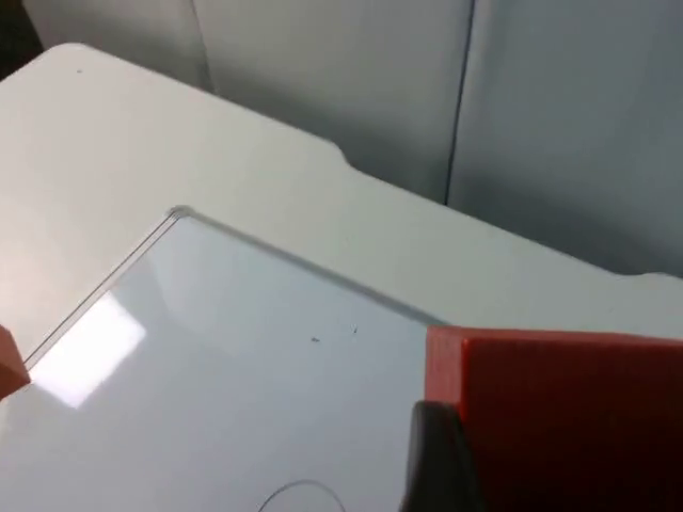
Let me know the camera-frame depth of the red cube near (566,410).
about 10.7 centimeters

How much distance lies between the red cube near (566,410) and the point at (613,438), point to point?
about 0.9 centimeters

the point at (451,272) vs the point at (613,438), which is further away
the point at (451,272)

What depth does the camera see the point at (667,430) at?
about 10.8 centimeters

